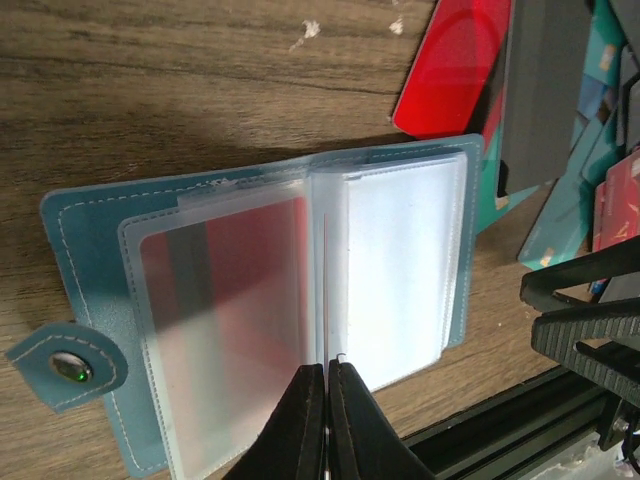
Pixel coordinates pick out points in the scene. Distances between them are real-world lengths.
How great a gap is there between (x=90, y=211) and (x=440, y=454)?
0.806ft

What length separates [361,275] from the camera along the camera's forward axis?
0.460ft

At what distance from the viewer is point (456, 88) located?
15.3 centimetres

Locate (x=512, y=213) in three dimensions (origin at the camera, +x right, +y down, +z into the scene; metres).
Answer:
(0.096, -0.015, 0.199)

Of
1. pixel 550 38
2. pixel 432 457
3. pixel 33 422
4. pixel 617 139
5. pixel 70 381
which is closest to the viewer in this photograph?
pixel 70 381

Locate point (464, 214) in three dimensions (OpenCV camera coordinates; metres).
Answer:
(0.064, -0.013, 0.179)

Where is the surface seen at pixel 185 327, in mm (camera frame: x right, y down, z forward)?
(-43, 26, 122)

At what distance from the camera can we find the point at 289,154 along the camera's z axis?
13.1cm

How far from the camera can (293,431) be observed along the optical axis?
0.06m

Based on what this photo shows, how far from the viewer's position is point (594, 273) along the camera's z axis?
6.80 inches

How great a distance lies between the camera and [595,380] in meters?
0.15

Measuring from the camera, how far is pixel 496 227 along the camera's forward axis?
7.72 inches

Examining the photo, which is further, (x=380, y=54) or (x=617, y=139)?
(x=617, y=139)

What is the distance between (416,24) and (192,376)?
0.468ft

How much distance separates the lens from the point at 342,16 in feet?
0.41

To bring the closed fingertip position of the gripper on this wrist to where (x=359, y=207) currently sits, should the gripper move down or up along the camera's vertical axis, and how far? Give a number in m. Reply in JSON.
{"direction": "up", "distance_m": 0.047}

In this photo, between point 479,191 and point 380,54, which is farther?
point 479,191

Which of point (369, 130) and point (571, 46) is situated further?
point (571, 46)

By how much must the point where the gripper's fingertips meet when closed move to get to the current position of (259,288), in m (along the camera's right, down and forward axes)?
(-0.022, -0.020, 0.036)

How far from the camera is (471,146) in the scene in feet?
0.54

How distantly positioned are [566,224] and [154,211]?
0.724 ft

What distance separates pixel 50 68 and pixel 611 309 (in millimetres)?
192

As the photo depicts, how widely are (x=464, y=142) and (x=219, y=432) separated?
0.15 metres

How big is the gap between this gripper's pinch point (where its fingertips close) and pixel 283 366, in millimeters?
54

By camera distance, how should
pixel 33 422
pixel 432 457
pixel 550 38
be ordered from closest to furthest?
1. pixel 33 422
2. pixel 550 38
3. pixel 432 457

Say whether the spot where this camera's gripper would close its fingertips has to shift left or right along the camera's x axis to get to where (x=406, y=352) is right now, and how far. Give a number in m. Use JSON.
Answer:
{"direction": "right", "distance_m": 0.034}

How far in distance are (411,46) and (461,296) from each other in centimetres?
11.7
